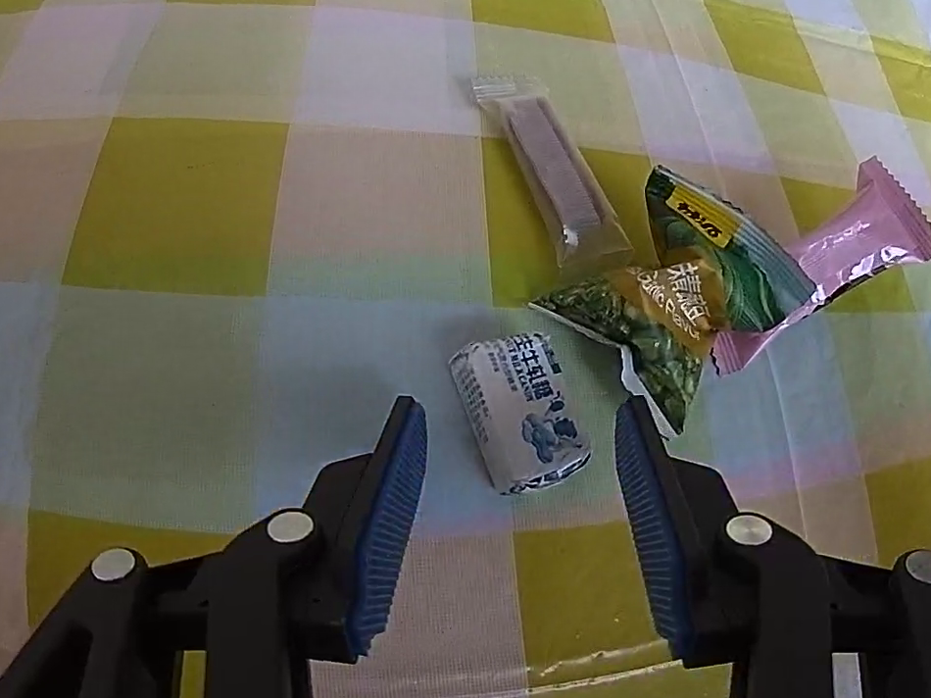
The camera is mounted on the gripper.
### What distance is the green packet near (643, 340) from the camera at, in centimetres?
13.6 cm.

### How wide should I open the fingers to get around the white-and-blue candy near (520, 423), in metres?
0.021 m.

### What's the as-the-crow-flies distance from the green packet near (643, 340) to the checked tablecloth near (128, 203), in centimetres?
13.8 cm.

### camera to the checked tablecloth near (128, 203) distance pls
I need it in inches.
5.4 in.

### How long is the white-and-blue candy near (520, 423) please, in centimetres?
3.4 cm.

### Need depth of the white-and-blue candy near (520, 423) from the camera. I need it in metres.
0.125 m.

